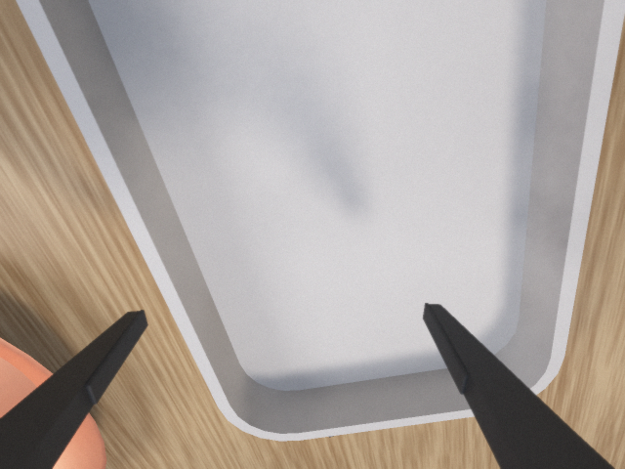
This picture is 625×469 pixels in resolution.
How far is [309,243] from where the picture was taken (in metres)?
0.17

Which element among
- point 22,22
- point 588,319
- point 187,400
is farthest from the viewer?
point 187,400

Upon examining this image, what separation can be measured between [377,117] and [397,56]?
24 millimetres

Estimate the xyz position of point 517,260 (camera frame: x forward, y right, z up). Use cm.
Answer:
(17.7, 10.8, -1.4)

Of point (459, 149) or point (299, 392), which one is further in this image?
point (299, 392)

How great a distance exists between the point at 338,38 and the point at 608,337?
0.23 m

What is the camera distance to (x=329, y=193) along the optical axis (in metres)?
0.16

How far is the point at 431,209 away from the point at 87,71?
151 mm

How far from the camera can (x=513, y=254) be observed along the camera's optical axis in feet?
0.58

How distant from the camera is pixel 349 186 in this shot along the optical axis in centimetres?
15.8

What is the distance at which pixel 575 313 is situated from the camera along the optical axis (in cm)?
19.7

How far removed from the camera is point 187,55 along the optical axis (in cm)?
13.4

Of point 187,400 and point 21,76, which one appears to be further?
point 187,400

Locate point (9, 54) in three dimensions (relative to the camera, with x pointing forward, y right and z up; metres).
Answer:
(0.136, -0.123, 0.073)

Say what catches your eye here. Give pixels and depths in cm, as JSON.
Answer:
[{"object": "tray", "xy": [346, 185], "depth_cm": 15.8}]

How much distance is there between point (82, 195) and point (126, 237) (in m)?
0.03

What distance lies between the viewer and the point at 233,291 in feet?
0.61

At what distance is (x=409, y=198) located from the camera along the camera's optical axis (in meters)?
0.16
